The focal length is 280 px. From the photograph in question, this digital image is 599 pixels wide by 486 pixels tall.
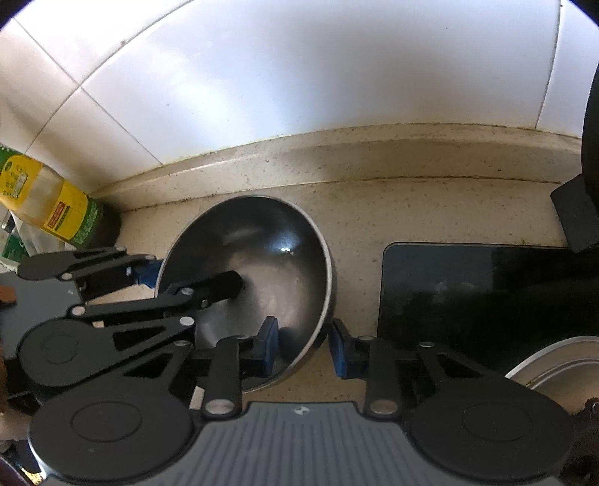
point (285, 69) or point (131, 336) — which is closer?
point (131, 336)

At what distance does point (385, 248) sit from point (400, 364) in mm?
114

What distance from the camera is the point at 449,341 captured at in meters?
0.143

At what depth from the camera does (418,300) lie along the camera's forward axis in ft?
0.519

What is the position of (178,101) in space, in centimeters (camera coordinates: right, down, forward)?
(-9.0, -11.6, 16.7)

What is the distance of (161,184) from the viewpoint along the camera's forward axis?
0.820 ft

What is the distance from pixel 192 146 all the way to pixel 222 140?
3.1cm

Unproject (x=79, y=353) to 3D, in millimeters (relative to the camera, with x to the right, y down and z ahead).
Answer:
(-89, 38, 81)

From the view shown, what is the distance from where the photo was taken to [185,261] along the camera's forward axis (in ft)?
0.527

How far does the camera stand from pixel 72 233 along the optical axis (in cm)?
24.2

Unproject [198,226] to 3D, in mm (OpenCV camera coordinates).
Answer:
(-62, -19, 160)

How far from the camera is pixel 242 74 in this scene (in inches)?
5.74

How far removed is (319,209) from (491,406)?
18.3 cm

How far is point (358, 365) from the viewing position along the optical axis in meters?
0.096

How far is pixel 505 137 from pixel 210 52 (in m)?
0.199

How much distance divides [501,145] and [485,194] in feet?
0.133

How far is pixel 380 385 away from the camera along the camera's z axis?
2.52 inches

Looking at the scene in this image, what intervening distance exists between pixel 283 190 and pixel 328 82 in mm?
104

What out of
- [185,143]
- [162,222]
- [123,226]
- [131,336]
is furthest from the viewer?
[123,226]

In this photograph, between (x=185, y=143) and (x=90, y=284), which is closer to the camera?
(x=90, y=284)

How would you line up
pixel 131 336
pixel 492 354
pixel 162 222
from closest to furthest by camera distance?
pixel 131 336 → pixel 492 354 → pixel 162 222

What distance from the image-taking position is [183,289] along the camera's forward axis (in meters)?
0.137

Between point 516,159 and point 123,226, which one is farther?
point 123,226
